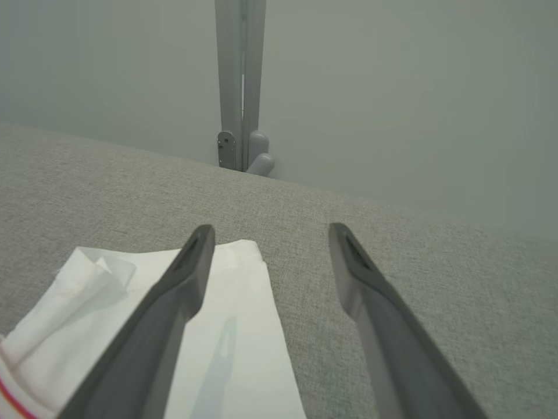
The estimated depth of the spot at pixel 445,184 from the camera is 19.3 inches.
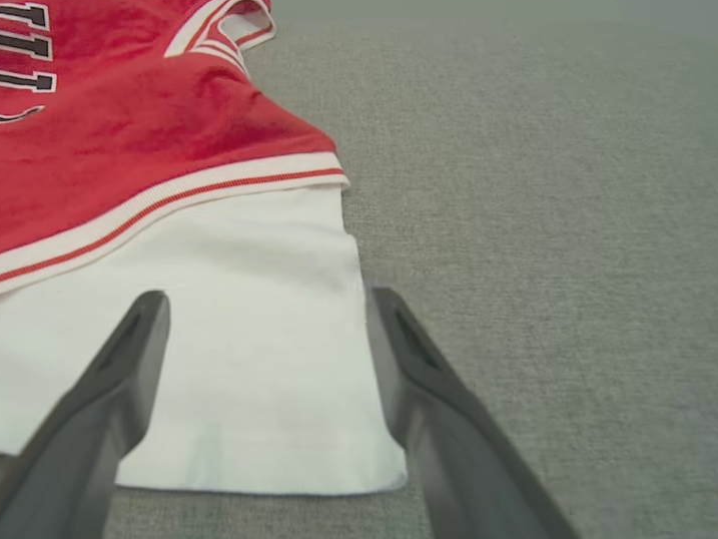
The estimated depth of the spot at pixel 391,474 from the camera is 5.4 inches.
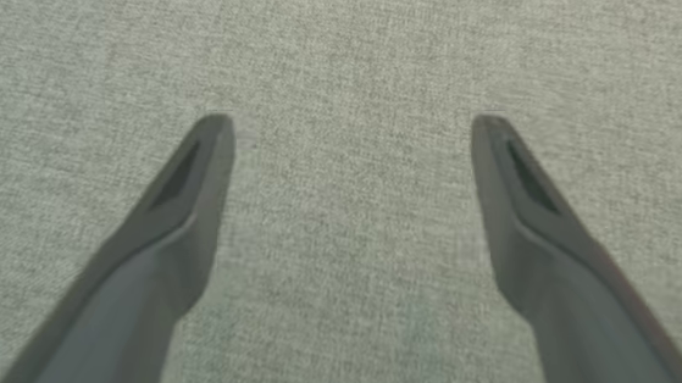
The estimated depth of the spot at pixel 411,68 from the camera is 6.4 inches.
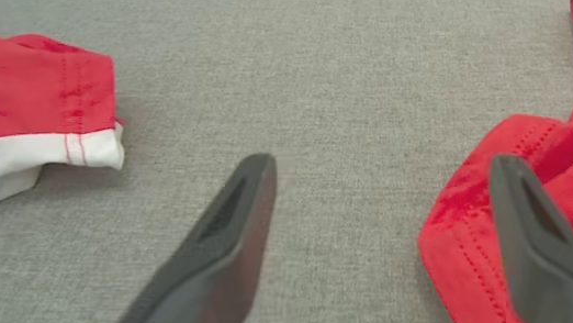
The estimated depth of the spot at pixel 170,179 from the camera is 8.4 inches.
